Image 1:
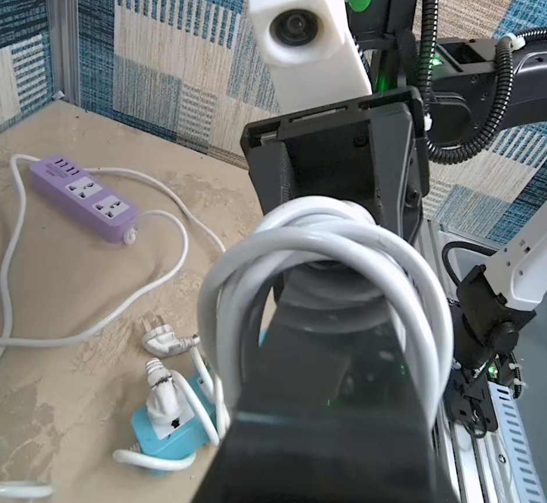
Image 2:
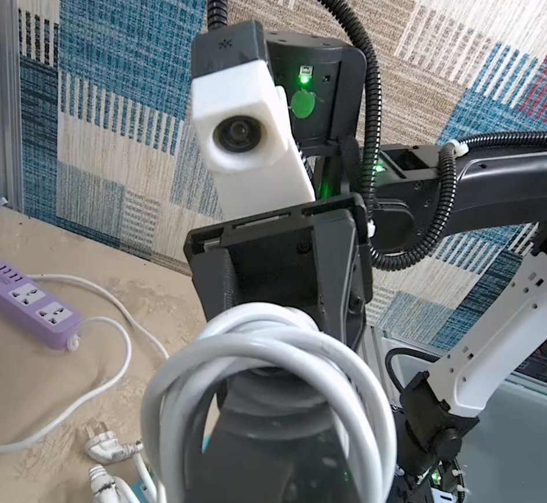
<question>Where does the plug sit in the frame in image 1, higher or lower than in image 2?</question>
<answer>Higher</answer>
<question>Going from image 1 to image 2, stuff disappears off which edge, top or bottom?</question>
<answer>Bottom</answer>
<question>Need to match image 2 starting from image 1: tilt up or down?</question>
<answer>Up</answer>
